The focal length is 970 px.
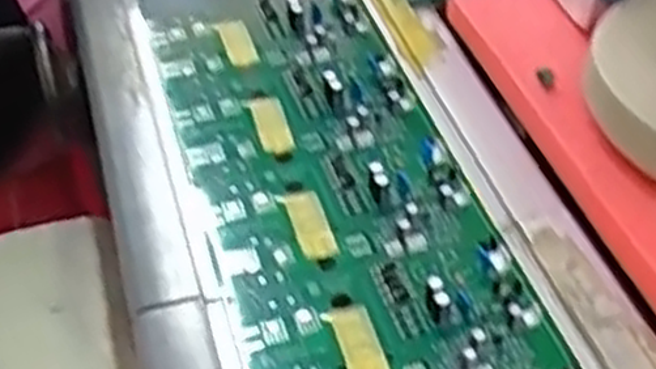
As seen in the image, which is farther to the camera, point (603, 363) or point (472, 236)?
point (472, 236)

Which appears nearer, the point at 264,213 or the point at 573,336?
the point at 573,336

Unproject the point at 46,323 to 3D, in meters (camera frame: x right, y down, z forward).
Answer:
(-0.236, 0.117, 0.816)

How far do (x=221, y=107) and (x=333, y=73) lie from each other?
0.079 m

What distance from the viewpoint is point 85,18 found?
29.90 inches

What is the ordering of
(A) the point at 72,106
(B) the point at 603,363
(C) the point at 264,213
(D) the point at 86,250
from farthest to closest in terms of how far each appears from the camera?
(D) the point at 86,250 > (A) the point at 72,106 > (C) the point at 264,213 > (B) the point at 603,363

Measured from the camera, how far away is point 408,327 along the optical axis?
20.28 inches

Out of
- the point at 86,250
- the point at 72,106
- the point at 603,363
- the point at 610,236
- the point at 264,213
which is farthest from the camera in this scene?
the point at 86,250

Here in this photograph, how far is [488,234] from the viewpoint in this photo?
1.849 feet

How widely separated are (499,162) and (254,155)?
6.16 inches

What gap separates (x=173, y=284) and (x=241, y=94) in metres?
0.185

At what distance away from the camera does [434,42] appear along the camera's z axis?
0.698 metres

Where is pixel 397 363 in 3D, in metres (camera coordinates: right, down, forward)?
(0.036, 0.092, 0.499)

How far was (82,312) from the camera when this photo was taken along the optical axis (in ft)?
2.684

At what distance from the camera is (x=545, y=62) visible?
617 millimetres

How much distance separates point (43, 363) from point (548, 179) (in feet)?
1.443

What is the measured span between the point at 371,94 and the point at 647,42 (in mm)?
185

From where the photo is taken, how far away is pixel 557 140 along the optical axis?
57.6 cm

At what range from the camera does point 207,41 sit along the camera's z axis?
71.9cm

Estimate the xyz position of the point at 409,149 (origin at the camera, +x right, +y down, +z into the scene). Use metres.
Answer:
(0.051, -0.022, 0.612)

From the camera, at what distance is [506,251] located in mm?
551

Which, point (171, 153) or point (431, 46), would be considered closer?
point (171, 153)

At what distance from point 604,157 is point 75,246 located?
51.0 centimetres
